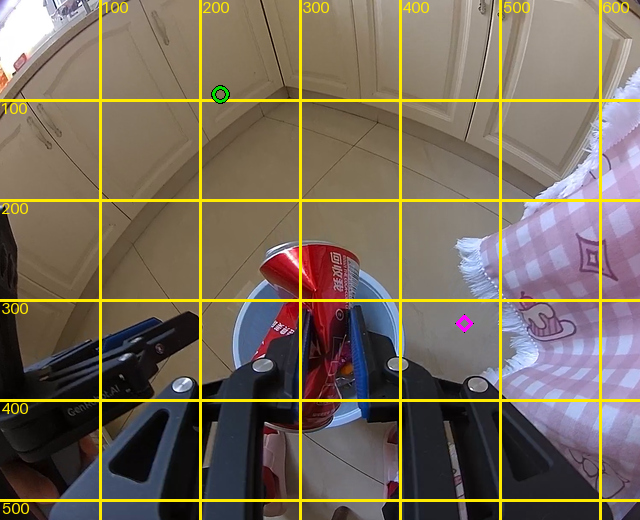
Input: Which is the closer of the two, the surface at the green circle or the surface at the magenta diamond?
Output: Should be the surface at the magenta diamond.
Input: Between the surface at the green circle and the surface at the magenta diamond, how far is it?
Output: Roughly 109.3 cm in a straight line.
